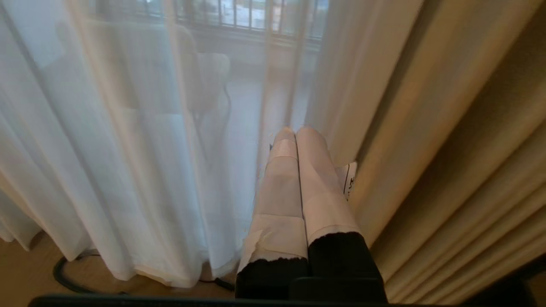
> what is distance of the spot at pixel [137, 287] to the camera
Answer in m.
Estimated at 1.069 metres.
